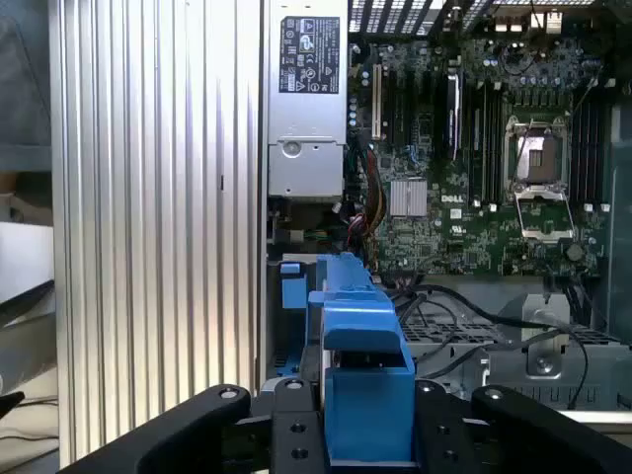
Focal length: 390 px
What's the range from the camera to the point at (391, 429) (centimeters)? 10.1
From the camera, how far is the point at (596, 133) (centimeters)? 46.5
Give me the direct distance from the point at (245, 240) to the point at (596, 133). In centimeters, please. 44.9
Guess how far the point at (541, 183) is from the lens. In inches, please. 18.4
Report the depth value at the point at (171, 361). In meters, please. 0.502
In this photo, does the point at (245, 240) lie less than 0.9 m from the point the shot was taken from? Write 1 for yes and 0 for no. 1
